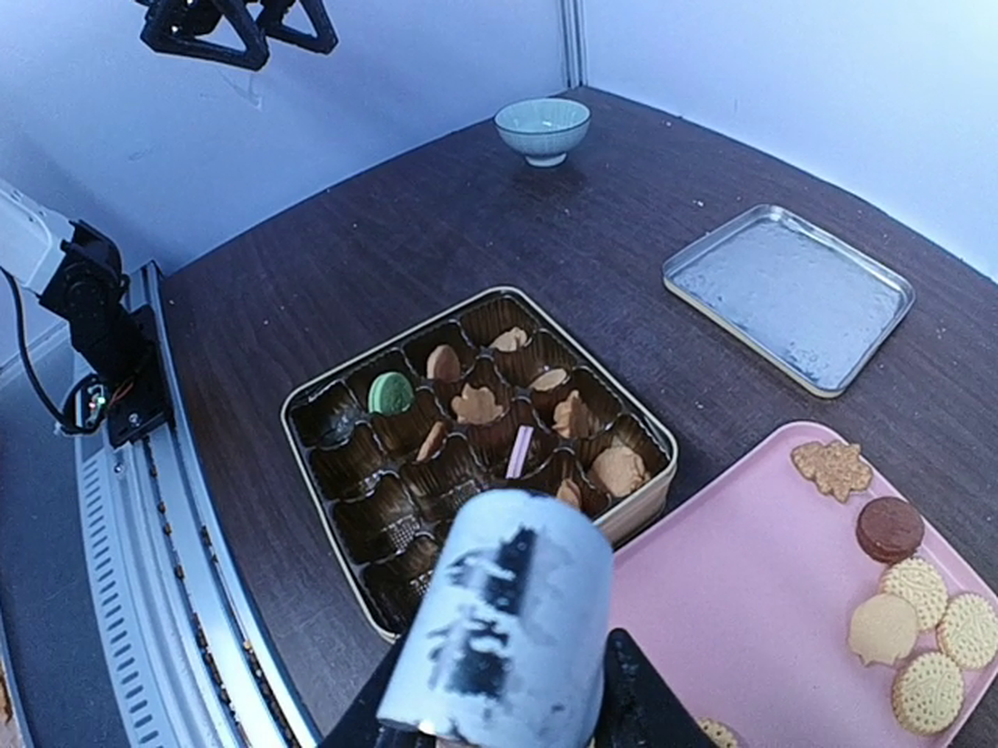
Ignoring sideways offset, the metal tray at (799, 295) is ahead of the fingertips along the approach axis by thirty-three centimetres.
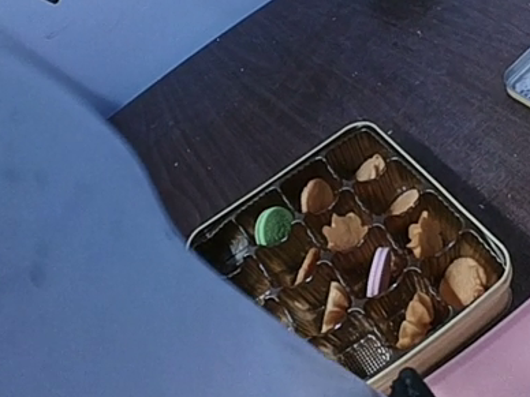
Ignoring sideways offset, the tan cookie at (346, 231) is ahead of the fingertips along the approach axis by twenty-two centimetres.
